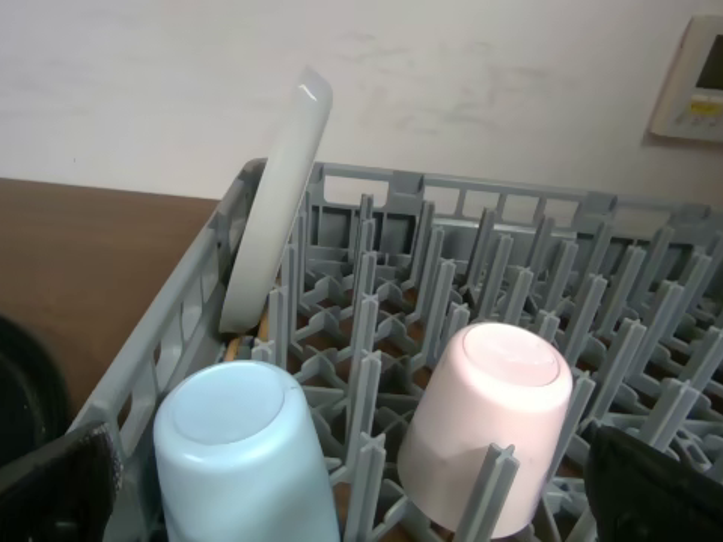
Which is more close to camera, the spot at (x=23, y=334) or the spot at (x=130, y=140)? spot at (x=23, y=334)
Which is more close to camera, the spot at (x=669, y=416) or the spot at (x=645, y=228)? spot at (x=669, y=416)
Which is more close to camera, the spot at (x=118, y=57) or the spot at (x=408, y=262)? spot at (x=408, y=262)
Give the 3D distance separating the spot at (x=23, y=334) and the spot at (x=130, y=140). Measure in inches. Just the number. 13.3
From this vantage point, how far off is the spot at (x=104, y=73)? Measure in inches. Just the number. 22.0
What is the true 3D distance from the spot at (x=645, y=228) to the spot at (x=118, y=57)? Measure in inches. Just the number. 23.6
